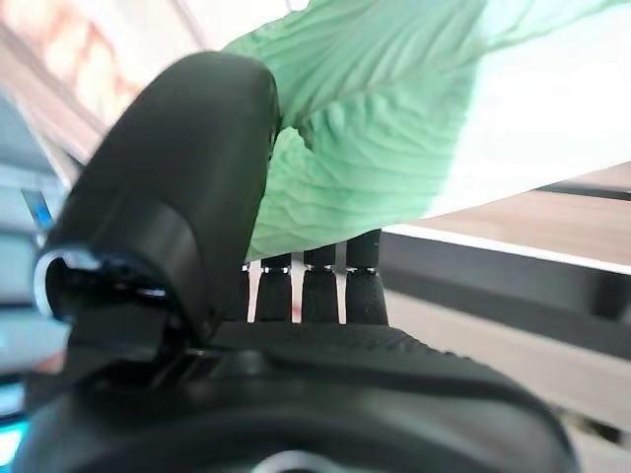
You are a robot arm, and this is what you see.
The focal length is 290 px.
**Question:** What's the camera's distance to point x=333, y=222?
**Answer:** about 104 millimetres

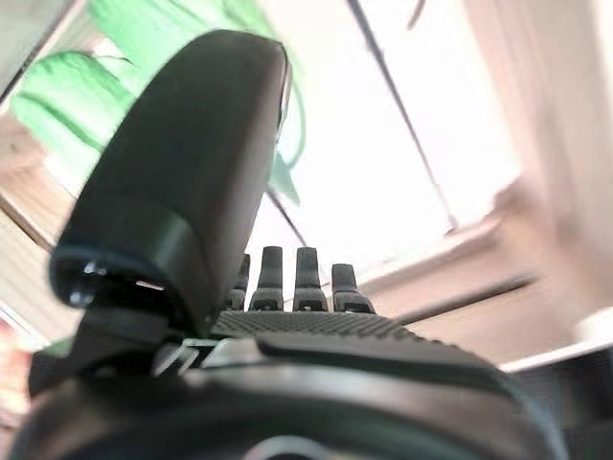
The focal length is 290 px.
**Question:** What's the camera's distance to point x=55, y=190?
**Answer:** about 290 millimetres

